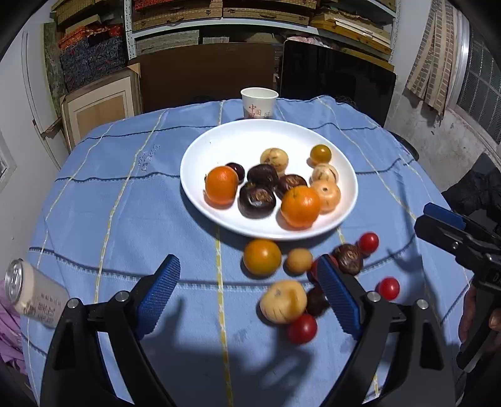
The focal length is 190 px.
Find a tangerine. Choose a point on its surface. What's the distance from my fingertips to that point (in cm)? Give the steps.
Where the fingertips would meet: at (246, 256), depth ≈ 13.1 cm
Tangerine: at (300, 208), depth ≈ 19.9 cm
Forward = object depth − fingertip depth = 19.9 − 13.1 = 6.8 cm
Right of the fingertips ≈ 5.6 cm
Down from the fingertips ≈ -3.3 cm
Distance = √(forward² + right² + down²) = √(6.8² + 5.6² + (-3.3)²) = 9.4 cm
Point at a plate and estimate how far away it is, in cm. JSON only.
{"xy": [240, 141], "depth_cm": 33.0}
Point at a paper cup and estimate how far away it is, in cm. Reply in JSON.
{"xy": [258, 100], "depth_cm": 31.2}
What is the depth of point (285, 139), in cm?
33.9
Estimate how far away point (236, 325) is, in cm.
16.0
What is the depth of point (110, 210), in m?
0.233
